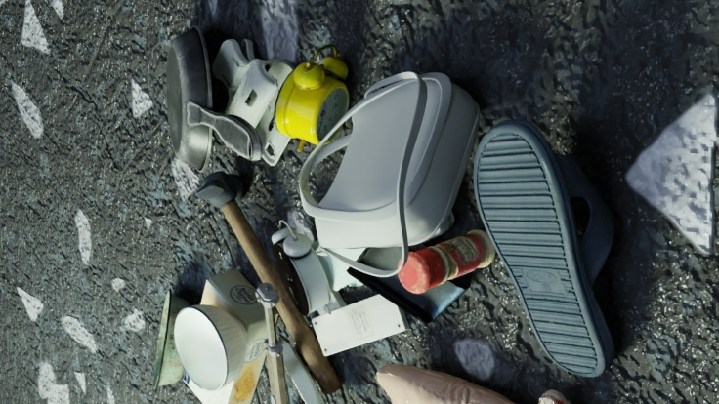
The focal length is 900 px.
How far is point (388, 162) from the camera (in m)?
0.87
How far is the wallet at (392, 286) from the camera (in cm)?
96.8
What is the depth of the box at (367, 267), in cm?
100.6
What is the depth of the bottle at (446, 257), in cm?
89.7
